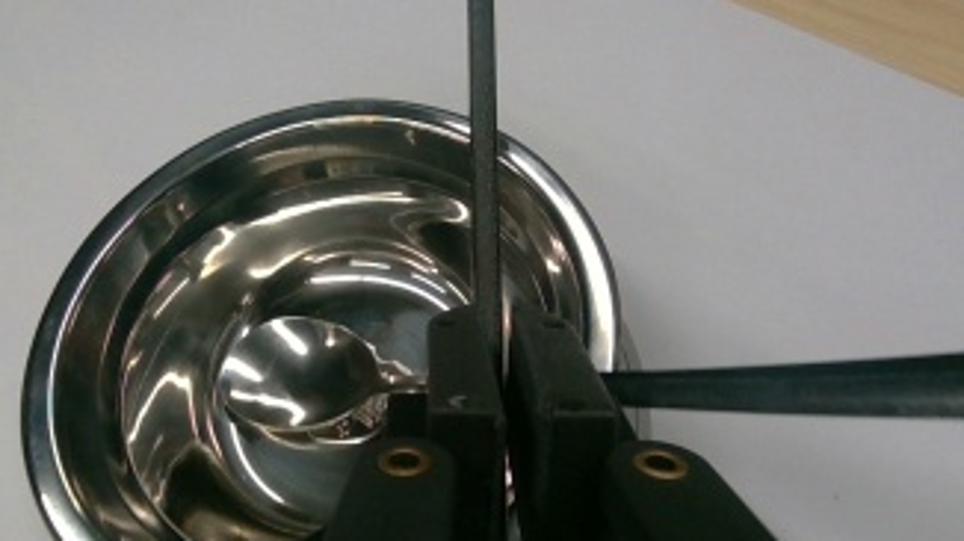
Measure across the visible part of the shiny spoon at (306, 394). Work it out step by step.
Physical size ≈ 3.6 cm
Edge pixels: (278, 437), (349, 331)
Size in pixels = √((349 − 278)² + (437 − 331)²) = 128 px
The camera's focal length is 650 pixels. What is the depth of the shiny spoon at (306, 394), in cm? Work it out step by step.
Distance = focal length × physical size / size in pixels = 650 × 3.6 / 128 = 18.3 cm
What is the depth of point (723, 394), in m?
0.11
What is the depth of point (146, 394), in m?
0.17
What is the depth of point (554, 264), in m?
0.16
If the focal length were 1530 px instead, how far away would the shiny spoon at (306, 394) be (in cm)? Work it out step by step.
Distance = focal length × physical size / size in pixels = 1530 × 3.6 / 128 = 43.0 cm
